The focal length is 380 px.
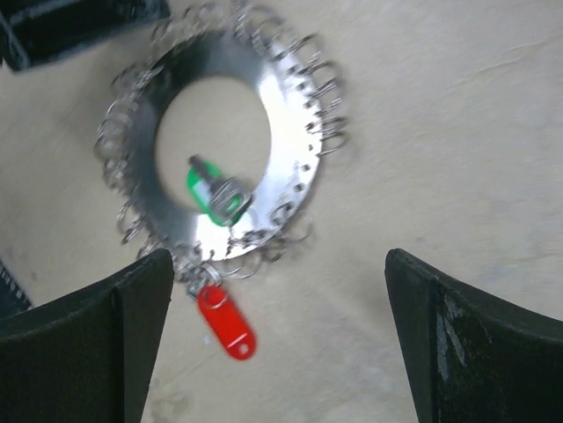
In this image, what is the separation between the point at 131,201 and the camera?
0.259m

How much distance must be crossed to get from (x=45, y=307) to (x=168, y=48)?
0.679ft

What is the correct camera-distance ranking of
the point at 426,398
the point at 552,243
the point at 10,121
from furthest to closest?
the point at 10,121 → the point at 552,243 → the point at 426,398

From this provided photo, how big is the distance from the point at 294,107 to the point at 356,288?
0.104 meters

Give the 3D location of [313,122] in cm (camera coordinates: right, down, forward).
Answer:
(1.8, -4.9, 21.0)

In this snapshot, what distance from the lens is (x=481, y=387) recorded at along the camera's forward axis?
77 millimetres

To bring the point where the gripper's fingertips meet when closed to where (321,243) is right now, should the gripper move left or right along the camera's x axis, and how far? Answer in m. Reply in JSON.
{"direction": "right", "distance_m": 0.022}

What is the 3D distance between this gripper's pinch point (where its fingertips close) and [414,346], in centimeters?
5.9

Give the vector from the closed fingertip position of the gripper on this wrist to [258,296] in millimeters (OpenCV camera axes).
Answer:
(-13, 31, 71)

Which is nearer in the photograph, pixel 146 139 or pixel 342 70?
pixel 342 70

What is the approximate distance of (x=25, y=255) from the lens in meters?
0.299

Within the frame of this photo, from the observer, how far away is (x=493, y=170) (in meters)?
0.175

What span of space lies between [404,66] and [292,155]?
73 mm

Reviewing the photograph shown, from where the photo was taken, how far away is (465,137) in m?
0.180

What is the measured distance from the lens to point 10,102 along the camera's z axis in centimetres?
31.2

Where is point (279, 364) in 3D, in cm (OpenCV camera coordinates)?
(-0.1, 8.6, 21.4)

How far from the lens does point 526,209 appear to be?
0.170m

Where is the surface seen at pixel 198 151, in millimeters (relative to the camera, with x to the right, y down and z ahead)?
(-52, -37, 238)

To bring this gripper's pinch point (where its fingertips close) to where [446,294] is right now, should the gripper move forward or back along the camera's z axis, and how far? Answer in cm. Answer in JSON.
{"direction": "back", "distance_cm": 5.4}

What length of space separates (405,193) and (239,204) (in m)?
0.093

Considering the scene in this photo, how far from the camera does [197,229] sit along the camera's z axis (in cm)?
23.7

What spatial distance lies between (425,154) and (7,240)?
322 millimetres

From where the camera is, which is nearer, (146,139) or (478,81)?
(478,81)

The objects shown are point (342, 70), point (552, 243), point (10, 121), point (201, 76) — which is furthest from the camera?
point (10, 121)

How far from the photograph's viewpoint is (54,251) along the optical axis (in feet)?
0.942

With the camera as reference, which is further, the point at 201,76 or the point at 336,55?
the point at 201,76

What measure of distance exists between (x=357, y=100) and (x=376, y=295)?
102 millimetres
